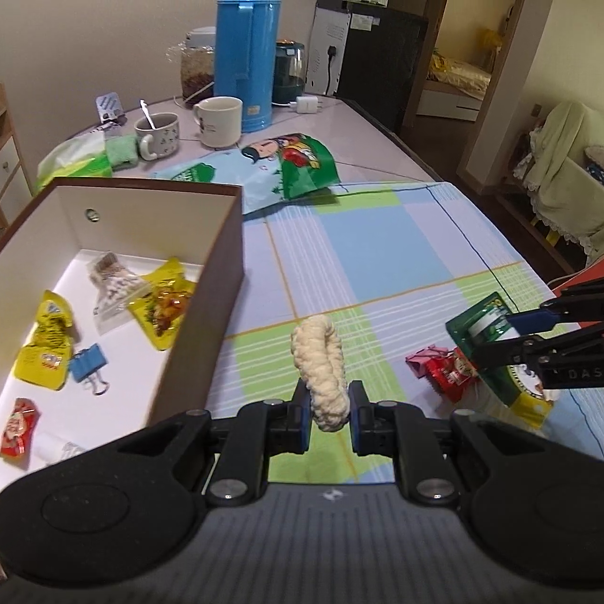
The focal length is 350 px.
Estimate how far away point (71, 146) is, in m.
0.407
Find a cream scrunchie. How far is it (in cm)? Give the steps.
Position in the image: (320, 367)
Edges: (301, 379), (344, 368)
Apparent size = √((344 − 301)² + (379 − 368)²) = 44 px
Physical size ≈ 1.9 cm
Depth = focal length × physical size ÷ apparent size = 350 × 1.9 ÷ 44 = 15.1 cm
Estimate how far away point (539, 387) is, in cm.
23.9
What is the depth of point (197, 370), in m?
0.260
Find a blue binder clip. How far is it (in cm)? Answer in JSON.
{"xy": [89, 367], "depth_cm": 28.6}
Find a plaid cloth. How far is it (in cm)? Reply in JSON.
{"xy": [386, 256], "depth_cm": 46.6}
